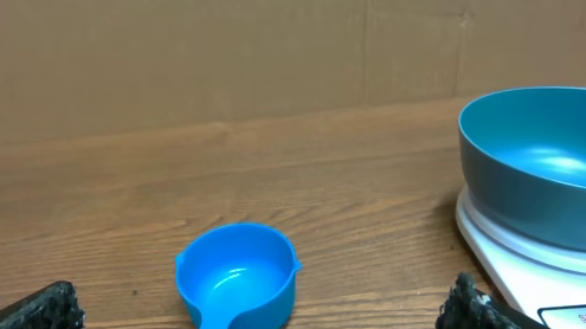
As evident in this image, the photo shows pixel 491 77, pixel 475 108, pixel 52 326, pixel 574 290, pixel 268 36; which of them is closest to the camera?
pixel 52 326

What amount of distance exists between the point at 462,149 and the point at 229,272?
0.691ft

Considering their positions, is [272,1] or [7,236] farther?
[272,1]

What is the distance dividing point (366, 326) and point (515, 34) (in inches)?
20.68

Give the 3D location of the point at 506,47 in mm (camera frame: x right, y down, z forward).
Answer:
(323, -177, 603)

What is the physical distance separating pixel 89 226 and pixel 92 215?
0.020 m

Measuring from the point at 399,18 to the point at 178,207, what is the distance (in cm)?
40.9

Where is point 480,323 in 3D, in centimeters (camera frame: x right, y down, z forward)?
(4.0, 3.5, 8.5)

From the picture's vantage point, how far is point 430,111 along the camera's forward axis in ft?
1.909

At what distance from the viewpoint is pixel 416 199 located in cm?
40.1

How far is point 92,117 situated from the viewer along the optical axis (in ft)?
1.939

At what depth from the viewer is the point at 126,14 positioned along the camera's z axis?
20.69 inches

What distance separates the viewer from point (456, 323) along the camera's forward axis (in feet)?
0.321

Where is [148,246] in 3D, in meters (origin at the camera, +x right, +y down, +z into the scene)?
(-0.141, 0.080, 0.364)

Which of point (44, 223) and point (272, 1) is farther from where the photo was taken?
point (272, 1)

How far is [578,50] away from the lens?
0.617 meters

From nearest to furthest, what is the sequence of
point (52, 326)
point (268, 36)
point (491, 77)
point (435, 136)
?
point (52, 326)
point (435, 136)
point (268, 36)
point (491, 77)

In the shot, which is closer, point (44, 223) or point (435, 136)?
point (44, 223)

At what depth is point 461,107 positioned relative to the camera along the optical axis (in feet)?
1.938

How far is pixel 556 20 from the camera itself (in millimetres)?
591

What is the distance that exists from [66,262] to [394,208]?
0.323 meters

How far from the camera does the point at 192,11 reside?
532 millimetres

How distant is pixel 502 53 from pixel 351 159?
0.323 m
